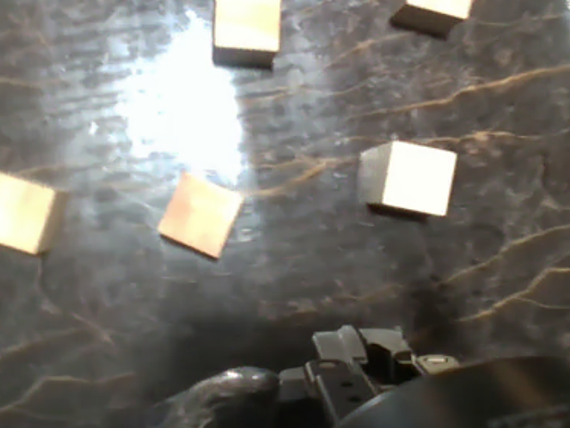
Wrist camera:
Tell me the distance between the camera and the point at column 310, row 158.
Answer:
0.349 metres
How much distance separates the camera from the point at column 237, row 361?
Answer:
0.345 metres
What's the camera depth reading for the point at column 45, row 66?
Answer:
0.331 metres
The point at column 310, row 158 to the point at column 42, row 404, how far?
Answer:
0.179 metres
